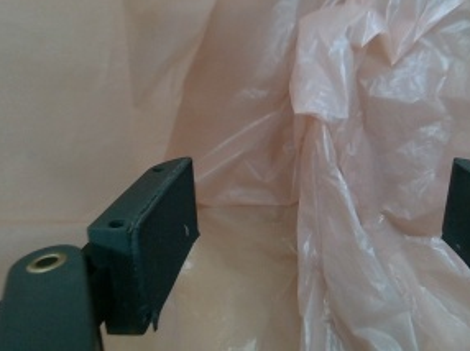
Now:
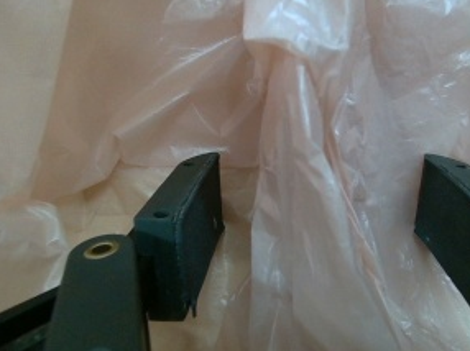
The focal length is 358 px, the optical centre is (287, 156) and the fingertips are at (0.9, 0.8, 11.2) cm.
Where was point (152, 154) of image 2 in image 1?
[215, 197]
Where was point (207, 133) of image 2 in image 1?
[256, 180]
